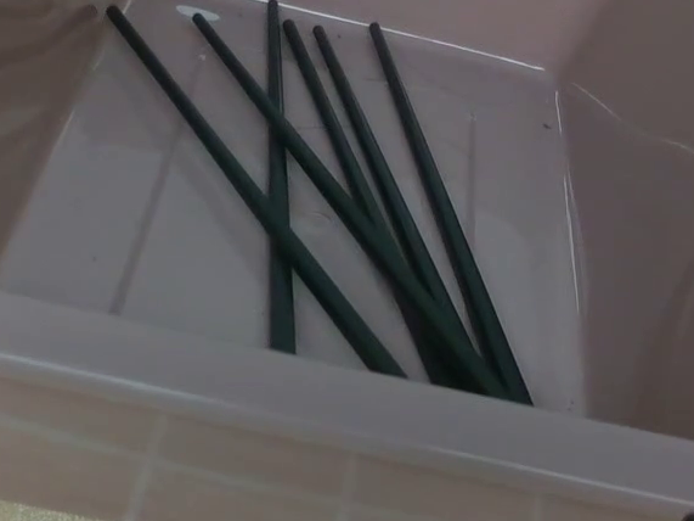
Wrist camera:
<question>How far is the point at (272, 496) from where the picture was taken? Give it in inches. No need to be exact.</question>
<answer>9 in.</answer>
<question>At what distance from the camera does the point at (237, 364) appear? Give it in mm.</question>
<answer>168 mm.</answer>
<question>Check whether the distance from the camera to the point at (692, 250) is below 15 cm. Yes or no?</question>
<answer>No.</answer>
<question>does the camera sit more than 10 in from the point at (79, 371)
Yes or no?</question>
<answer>No.</answer>
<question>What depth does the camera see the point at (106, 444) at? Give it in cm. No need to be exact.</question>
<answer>21 cm.</answer>
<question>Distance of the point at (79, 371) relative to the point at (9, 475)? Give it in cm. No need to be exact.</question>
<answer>8 cm.</answer>
